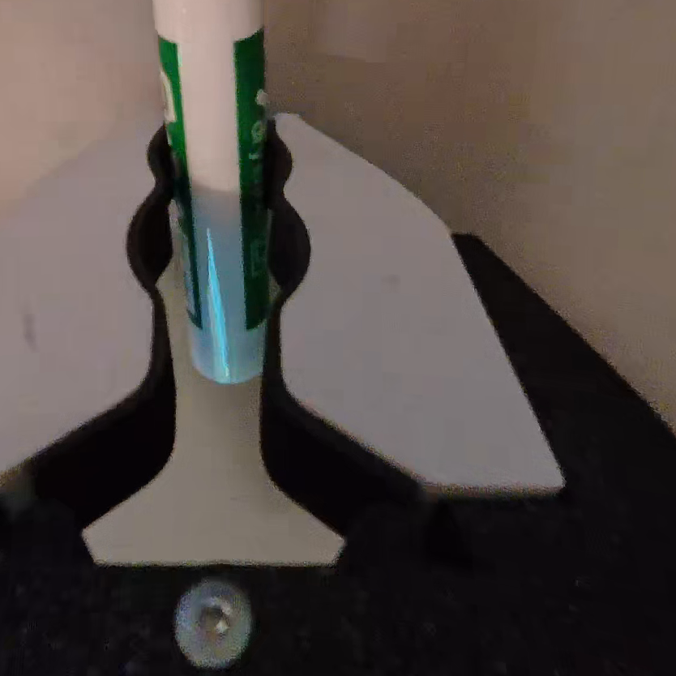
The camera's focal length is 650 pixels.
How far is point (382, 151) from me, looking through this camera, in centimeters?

18.1

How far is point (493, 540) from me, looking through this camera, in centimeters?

6.8

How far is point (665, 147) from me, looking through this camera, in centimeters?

19.5

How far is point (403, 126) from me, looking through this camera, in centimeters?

17.9

